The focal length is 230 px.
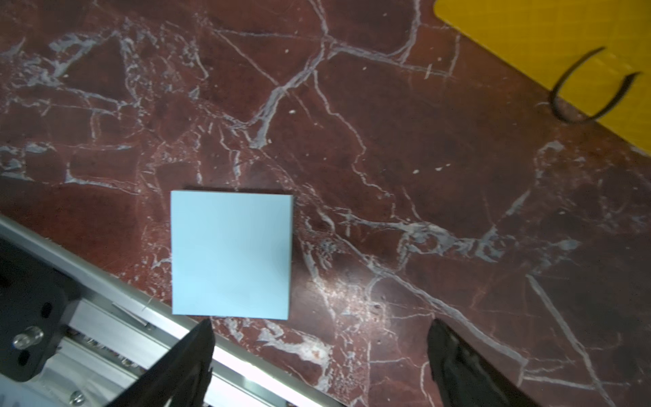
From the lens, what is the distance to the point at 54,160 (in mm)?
156

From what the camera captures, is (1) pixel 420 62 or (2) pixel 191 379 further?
(1) pixel 420 62

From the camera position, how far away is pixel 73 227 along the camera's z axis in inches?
6.26

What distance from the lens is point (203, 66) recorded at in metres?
0.151

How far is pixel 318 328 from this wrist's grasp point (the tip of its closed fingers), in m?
0.074

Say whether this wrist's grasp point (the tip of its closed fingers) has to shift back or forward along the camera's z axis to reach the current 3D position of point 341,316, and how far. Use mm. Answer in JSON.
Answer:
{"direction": "forward", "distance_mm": 65}

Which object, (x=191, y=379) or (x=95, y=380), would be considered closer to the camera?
(x=191, y=379)

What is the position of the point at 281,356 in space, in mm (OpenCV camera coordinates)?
(-27, 104, 163)

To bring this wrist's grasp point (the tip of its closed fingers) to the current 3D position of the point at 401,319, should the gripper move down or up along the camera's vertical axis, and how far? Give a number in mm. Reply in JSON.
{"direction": "down", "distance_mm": 27}

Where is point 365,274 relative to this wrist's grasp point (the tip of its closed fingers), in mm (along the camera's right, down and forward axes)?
(31, -3, 63)

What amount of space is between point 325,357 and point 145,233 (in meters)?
0.151

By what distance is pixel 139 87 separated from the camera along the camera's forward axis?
0.152 metres

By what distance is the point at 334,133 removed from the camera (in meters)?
0.153

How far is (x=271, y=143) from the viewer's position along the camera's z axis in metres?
0.154

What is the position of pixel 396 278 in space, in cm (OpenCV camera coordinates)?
(5.3, 5.0, 15.8)

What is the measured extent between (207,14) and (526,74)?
21.1cm

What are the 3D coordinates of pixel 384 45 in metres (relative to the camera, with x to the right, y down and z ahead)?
(0.042, -0.094, 0.149)

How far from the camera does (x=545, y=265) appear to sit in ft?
0.517

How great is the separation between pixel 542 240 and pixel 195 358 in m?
0.213

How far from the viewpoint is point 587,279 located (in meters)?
0.158

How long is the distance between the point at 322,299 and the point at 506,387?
111mm

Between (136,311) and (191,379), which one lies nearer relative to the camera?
(191,379)

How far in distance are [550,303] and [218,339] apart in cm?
23.5

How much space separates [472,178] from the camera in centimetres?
15.4

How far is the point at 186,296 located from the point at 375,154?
0.153 m
